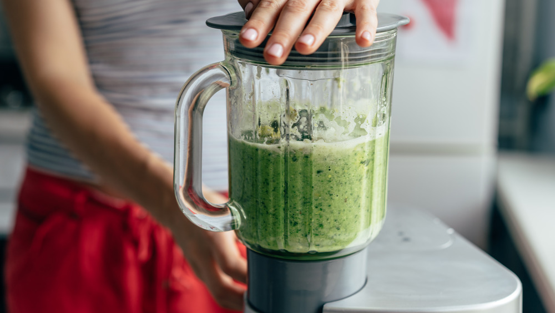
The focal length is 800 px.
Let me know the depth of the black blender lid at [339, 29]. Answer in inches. 24.5 in
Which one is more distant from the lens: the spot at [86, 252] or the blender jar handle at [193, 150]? the spot at [86, 252]
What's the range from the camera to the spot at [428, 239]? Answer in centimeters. 83.9 cm
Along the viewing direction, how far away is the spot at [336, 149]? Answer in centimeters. 64.5 cm
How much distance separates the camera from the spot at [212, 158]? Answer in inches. 39.9 in
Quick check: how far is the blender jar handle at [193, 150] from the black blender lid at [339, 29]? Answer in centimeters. 16.7 cm
